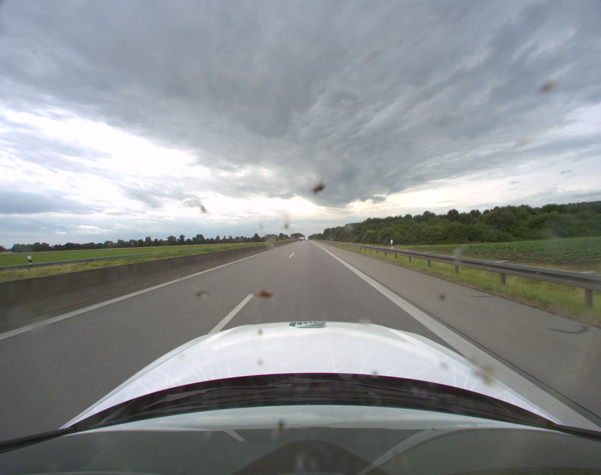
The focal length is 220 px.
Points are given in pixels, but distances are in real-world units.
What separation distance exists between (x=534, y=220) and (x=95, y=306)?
106061mm

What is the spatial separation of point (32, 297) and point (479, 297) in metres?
9.87

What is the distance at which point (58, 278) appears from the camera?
5220 millimetres

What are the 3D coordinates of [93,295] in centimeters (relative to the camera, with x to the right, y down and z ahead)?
(-548, 151, 582)

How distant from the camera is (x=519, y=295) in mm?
5259

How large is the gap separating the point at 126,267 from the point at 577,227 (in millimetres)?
113433

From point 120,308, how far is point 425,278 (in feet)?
29.8

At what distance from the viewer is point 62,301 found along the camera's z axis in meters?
5.11

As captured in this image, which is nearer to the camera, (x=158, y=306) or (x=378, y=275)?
(x=158, y=306)

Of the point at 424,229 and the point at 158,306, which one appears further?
the point at 424,229

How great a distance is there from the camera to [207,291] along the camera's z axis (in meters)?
6.89

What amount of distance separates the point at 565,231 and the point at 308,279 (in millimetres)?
97532

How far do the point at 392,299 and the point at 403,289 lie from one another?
1.24 metres

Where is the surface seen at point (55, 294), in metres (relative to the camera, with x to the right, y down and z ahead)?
(-5.60, 1.30, 5.06)

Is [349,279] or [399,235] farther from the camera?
[399,235]

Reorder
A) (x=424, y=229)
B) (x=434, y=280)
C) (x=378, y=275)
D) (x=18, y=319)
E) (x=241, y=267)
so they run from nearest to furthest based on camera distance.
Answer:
(x=18, y=319) → (x=434, y=280) → (x=378, y=275) → (x=241, y=267) → (x=424, y=229)

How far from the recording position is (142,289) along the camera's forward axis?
289 inches

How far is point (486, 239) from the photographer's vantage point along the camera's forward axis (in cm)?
6086

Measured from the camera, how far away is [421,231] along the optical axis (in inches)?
2637

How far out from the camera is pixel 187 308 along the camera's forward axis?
514 centimetres

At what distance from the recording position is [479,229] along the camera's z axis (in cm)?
6173

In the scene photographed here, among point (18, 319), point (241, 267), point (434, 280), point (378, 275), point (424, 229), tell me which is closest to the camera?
point (18, 319)

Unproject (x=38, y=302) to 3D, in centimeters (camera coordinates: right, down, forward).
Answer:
(-562, 138, 475)
